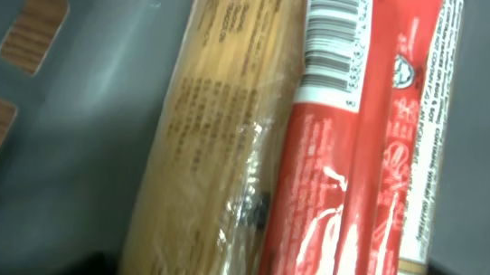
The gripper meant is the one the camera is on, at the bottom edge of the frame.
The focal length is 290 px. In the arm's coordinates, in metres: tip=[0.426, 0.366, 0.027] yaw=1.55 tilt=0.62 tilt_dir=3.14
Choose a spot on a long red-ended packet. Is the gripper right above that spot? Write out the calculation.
Long red-ended packet: at (351, 39)
Spot straight below the gripper: (246, 267)
Offset right in the image ≈ 0.024 m
Offset up in the image ≈ 0.056 m
Image right, in the arm's axes = (cos(yaw), sin(yaw)) = (cos(1.55), sin(1.55)) = (0.021, 1.000)
Image up, in the arm's axes = (-sin(yaw), cos(yaw)) = (-1.000, 0.021)
Move = offset right * image right + offset up * image up = 0.024 * (0.021, 1.000) + 0.056 * (-1.000, 0.021) = (-0.055, 0.025) m
Target = tip + move = (0.426, 0.366) + (-0.055, 0.025) = (0.371, 0.391) m
Distance to move = sqrt((-0.055)^2 + 0.025^2) = 0.060 m
Lined up (within 0.02 m)? 0.060 >= 0.02, so no
